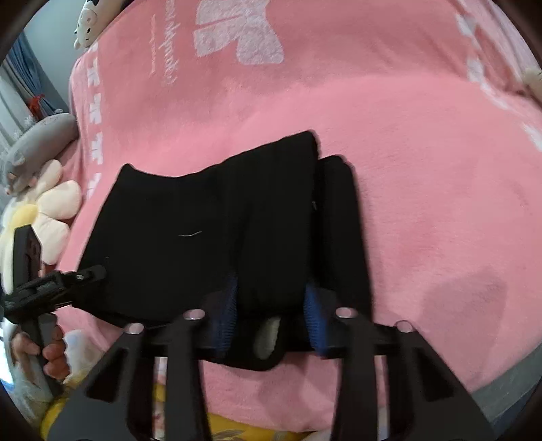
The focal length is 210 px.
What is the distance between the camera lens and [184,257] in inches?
6.82

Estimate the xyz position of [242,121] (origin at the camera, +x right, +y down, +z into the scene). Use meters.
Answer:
(-0.057, -0.204, 0.395)

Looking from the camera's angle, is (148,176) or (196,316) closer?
(196,316)

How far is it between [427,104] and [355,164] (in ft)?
0.63

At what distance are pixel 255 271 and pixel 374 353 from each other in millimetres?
87

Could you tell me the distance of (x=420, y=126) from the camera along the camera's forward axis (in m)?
0.19

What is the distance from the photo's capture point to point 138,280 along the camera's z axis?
17.6 centimetres

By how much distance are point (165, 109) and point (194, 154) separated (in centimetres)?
22.1

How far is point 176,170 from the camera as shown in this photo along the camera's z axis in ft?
1.15

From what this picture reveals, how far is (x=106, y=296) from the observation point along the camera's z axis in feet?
0.56

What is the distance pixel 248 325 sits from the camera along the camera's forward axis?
0.12 metres

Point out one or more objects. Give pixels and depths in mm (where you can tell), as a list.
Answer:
- pants (186,221): 196 mm
- pink blanket (423,203): 140 mm
- grey plush (40,142)
- flower plush (50,210)
- cow plush (88,24)

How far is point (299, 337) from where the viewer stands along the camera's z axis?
0.364 feet

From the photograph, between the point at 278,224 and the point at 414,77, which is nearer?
the point at 278,224

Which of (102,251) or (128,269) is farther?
(102,251)

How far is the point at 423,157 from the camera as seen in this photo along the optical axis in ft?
0.54

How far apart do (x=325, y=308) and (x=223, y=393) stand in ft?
0.39

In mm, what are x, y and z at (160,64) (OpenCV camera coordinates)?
(-290, -413, 380)
